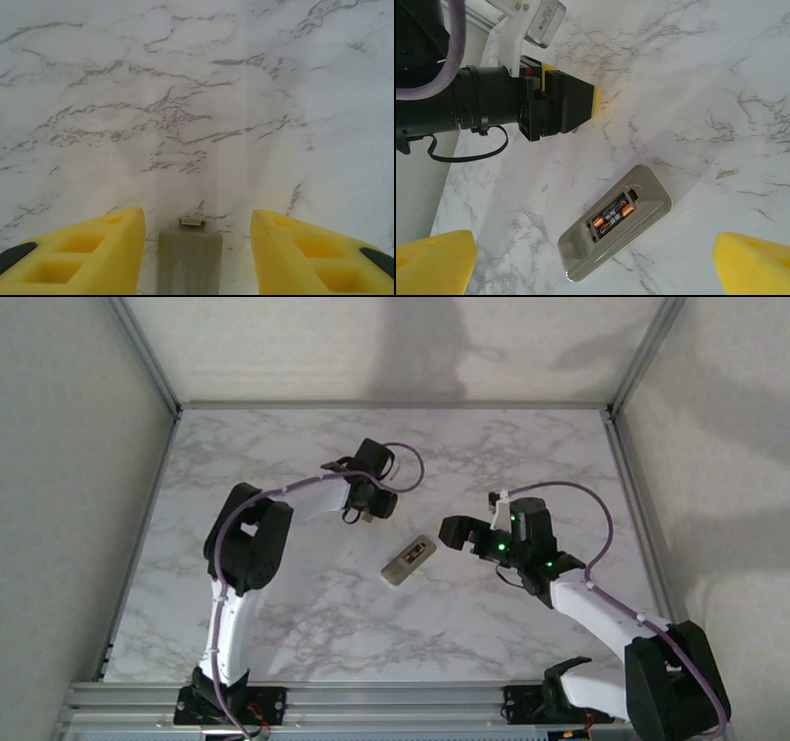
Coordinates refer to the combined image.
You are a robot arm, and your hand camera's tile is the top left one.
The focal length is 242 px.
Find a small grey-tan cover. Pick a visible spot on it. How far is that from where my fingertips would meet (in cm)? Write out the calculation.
Where the fingertips would meet: at (198, 221), depth ≈ 9.5 cm
Small grey-tan cover: at (189, 261), depth ≈ 9.3 cm
Ahead = object depth - fingertip depth = 9.3 - 9.5 = -0.2 cm
Right of the fingertips ≈ -0.3 cm
Down from the fingertips ≈ 1.5 cm
Straight-line distance = sqrt(ahead^2 + right^2 + down^2) = sqrt((-0.2)^2 + (-0.3)^2 + 1.5^2) = 1.5 cm
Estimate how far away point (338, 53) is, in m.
0.10
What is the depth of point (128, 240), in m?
0.08
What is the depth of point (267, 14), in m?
0.10
